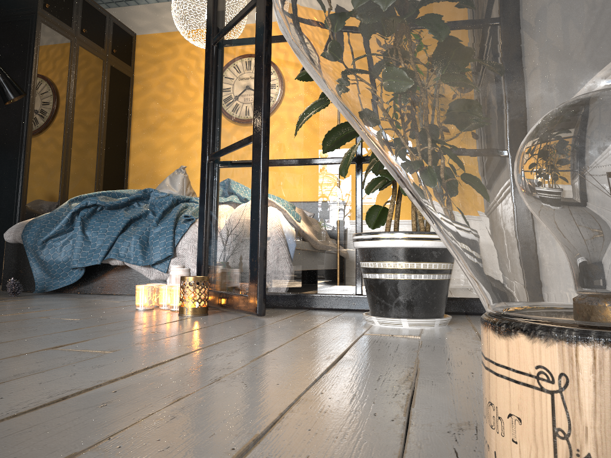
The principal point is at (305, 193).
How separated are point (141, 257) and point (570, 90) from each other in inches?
111

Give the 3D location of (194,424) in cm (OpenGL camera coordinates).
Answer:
(-13, -28, -63)

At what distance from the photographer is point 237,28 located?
7.28 feet

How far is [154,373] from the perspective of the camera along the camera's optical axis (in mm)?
930

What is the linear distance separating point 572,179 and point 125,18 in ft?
20.5

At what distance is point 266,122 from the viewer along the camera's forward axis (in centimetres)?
192

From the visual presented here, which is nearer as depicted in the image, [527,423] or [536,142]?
[536,142]

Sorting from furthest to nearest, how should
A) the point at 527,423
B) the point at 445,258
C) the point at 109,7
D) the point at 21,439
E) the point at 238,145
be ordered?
the point at 109,7
the point at 238,145
the point at 445,258
the point at 21,439
the point at 527,423

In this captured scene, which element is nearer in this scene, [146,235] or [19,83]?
[146,235]

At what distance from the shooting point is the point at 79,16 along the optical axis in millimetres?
4780

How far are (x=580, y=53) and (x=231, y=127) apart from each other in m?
2.05

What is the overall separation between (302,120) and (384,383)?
114 cm

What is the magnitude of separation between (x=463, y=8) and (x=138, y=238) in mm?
2873

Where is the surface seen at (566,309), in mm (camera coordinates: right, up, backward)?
(128, -57, -259)

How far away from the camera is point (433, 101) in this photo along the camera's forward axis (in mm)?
253

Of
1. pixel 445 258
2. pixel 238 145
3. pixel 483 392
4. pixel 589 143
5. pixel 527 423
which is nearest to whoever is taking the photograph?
pixel 589 143

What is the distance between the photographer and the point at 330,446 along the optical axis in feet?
1.84

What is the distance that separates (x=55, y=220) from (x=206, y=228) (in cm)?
128

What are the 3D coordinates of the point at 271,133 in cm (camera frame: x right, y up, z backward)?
(-15, 27, -238)

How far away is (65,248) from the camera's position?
299 centimetres

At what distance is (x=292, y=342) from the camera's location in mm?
1295

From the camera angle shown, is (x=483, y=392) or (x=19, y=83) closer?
(x=483, y=392)

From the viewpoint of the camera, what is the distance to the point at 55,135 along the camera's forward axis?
444cm
